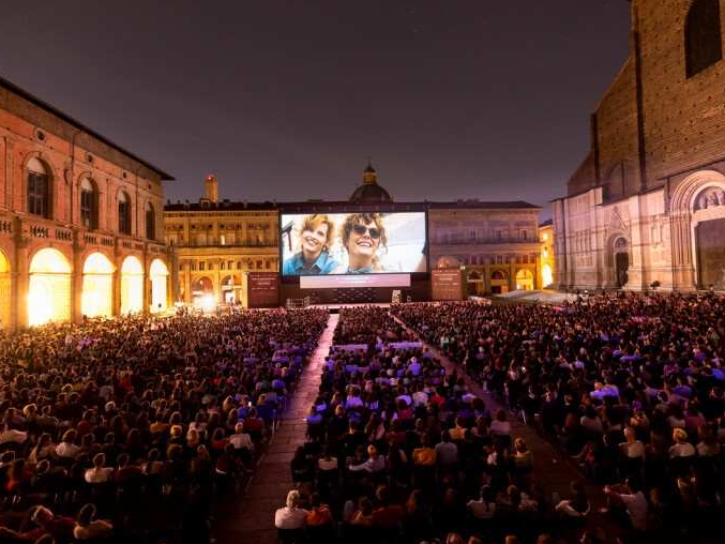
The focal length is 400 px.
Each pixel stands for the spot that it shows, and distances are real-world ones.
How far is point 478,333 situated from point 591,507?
1118 centimetres

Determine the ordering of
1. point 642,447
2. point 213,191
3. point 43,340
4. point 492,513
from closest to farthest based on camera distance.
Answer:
point 492,513 < point 642,447 < point 43,340 < point 213,191

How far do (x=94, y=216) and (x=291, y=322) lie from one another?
856 inches

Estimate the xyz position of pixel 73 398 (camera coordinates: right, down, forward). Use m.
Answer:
(-6.44, 2.83, 8.80)

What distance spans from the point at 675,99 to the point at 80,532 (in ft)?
145

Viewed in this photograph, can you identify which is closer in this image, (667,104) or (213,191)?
(667,104)

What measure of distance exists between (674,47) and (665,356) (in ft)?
112

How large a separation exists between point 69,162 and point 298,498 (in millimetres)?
33539

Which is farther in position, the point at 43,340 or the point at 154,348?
the point at 43,340

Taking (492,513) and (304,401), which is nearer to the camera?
(492,513)

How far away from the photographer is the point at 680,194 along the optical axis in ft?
105

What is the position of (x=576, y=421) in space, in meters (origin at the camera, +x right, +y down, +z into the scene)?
(3.80, 2.66, 7.22)

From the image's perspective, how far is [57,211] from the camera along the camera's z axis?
27.6 meters

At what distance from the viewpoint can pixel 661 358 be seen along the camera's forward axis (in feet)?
37.6

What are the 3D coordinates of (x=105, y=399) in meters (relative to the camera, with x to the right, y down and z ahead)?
(-6.30, 3.13, 9.69)

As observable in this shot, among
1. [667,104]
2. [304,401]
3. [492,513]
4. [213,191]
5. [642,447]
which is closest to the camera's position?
[492,513]

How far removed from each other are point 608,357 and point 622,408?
5.00 meters

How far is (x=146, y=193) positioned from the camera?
39435mm

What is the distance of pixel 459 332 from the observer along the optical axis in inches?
701

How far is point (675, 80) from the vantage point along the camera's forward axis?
33226mm

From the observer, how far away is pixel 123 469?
6.00 m

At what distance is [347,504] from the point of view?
5141mm

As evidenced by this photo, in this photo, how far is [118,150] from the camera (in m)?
34.9
